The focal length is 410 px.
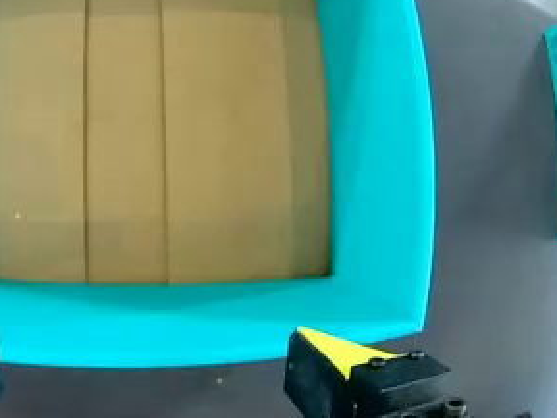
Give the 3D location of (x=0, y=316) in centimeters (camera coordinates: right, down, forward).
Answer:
(-17.1, 7.4, 21.1)

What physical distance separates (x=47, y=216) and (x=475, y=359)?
1.715 ft

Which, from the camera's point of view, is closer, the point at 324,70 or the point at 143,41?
the point at 143,41

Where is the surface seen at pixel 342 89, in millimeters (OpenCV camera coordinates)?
(58, -98, 334)

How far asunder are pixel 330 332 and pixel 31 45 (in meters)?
0.316

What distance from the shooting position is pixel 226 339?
0.738ft

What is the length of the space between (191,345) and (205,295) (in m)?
0.092

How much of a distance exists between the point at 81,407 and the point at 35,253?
15.5cm

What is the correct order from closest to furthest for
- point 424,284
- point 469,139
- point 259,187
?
point 424,284, point 259,187, point 469,139

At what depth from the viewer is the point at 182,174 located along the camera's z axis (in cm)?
32.4

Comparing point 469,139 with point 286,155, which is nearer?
point 286,155

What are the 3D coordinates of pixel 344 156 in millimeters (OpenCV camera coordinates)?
(57, -42, 343)

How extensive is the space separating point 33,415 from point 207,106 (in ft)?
1.081

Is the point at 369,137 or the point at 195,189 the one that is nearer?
the point at 369,137

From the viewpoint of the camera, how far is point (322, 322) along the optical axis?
0.839 ft

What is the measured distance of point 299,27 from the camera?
35.0 centimetres

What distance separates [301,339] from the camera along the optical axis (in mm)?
111

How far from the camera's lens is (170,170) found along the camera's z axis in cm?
32.1

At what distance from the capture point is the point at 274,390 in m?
0.374

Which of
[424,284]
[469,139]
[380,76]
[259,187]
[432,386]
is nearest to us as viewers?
[432,386]

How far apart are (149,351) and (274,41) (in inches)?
10.77

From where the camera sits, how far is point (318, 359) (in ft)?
0.330

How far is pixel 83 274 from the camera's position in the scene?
304 mm
